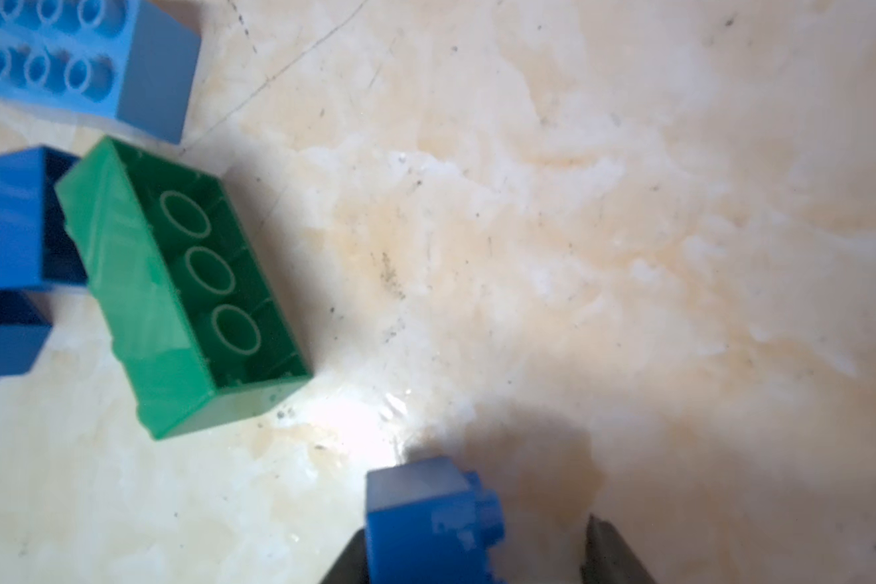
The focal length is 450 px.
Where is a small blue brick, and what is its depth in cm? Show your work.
Pixel: (34, 258)
Edge pixels: (27, 148), (36, 289)
Apparent span = sqrt((36 - 27)^2 + (289 - 148)^2) = 141 px
Real span ≈ 3.3 cm
Depth = focal length * real span / apparent span = 450 * 3.3 / 141 = 10.5 cm
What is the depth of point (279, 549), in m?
0.122
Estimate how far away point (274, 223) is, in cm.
12.7
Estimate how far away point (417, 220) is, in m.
0.116
